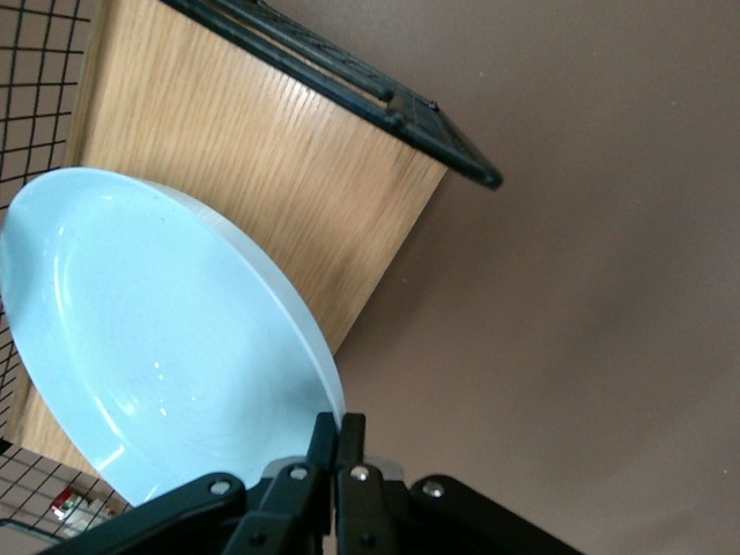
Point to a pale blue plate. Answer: (x=152, y=370)
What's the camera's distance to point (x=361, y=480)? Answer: ~11.5 centimeters
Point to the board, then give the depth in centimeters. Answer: (x=267, y=197), 19.9 centimeters
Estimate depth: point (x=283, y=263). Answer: ~21.2 centimeters
